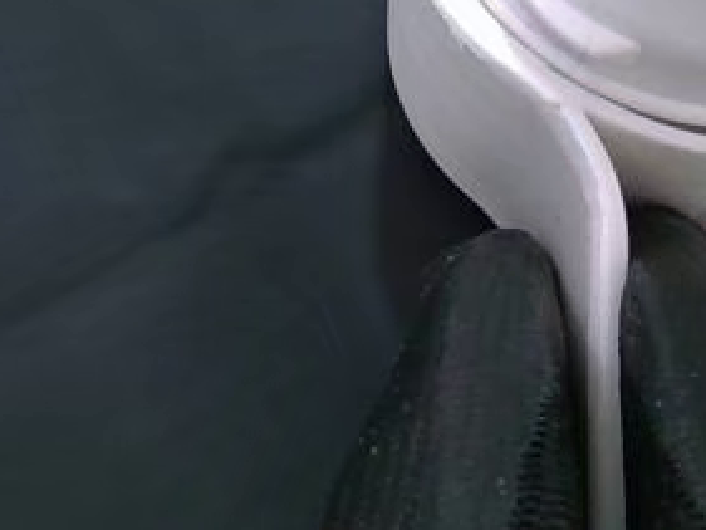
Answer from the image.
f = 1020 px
Looking through the camera, the spot at (x=636, y=247) is about 7.8 cm away.
The distance between the lens and the spot at (x=523, y=418) is 6.4 cm.
Between the spot at (x=601, y=31) and the spot at (x=106, y=224), the one that lies farther from the camera is the spot at (x=106, y=224).
The distance separating the spot at (x=581, y=242) and the spot at (x=267, y=179) is roughly 6.8 cm.
